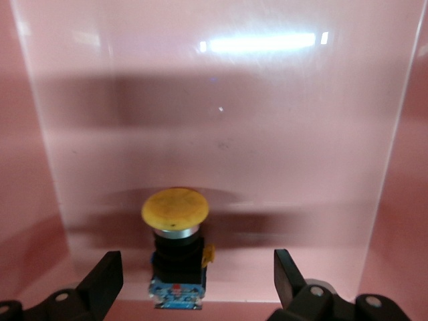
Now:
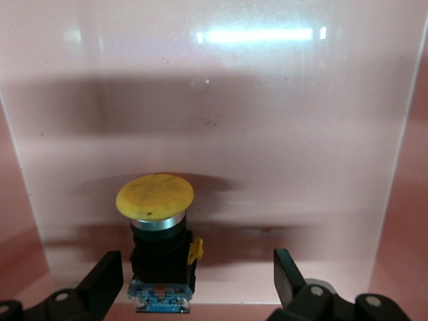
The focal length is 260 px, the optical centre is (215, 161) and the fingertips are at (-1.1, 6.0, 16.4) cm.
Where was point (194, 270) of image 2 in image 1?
[205, 272]
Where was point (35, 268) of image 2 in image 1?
[58, 252]
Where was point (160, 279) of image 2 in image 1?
[177, 280]
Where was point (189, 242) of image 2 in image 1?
[202, 247]
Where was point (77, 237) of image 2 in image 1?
[97, 225]
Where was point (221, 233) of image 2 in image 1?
[229, 237]
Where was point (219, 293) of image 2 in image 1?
[226, 291]
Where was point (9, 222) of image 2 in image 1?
[38, 208]
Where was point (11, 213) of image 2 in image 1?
[39, 200]
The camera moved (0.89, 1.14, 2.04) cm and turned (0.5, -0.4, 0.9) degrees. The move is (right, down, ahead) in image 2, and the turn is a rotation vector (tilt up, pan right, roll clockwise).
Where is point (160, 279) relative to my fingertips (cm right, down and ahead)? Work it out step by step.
In image 1: (177, 280)
Lens distortion: small
With the camera's turn undone = (177, 280) rotated by (-0.5, 0.4, -0.9) degrees = (181, 283)
Shift in x = 181 − 160 = 21 px
Pixels from centre = 181 − 215 = -34 px
Depth = (focal length × move right − pixels from centre × move ahead) ÷ shift = (260 × 0.89 − (-34) × 2.04) ÷ 21 = (231.4 − (-69.36)) ÷ 21 = 300.76 ÷ 21 = 14.3 cm
Right of the camera = (x − centre x) × depth ÷ focal length = (160 − 215) × 14.3 ÷ 260 = -3.0 cm
Down from the camera = (y − centre y) × depth ÷ focal length = (279 − 161) × 14.3 ÷ 260 = 6.5 cm
From the fingertips = (right, down, depth) − fingertips = (-3.0, 6.5, 14.3) − (-1.1, 6.0, 16.4) = (-1.9, 0.5, -2.1) cm
Between the fingers? maybe
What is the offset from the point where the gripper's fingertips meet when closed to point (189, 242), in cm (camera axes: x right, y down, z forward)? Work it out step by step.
In image 1: (202, 247)
Lens distortion: small
With the camera's turn undone = (202, 247) rotated by (-0.5, 0.4, -0.9) degrees = (205, 250)
Shift in x = 205 − 189 = 16 px
Pixels from centre = 205 − 215 = -10 px
Depth = (focal length × move right − pixels from centre × move ahead) ÷ shift = (260 × 0.89 − (-10) × 2.04) ÷ 16 = (231.4 − (-20.4)) ÷ 16 = 251.8 ÷ 16 = 15.7 cm
Right of the camera = (x − centre x) × depth ÷ focal length = (189 − 215) × 15.7 ÷ 260 = -1.6 cm
Down from the camera = (y − centre y) × depth ÷ focal length = (242 − 161) × 15.7 ÷ 260 = 4.9 cm
From the fingertips = (right, down, depth) − fingertips = (-1.6, 4.9, 15.7) − (-1.1, 6.0, 16.4) = (-0.5, -1.1, -0.7) cm
Between the fingers? maybe
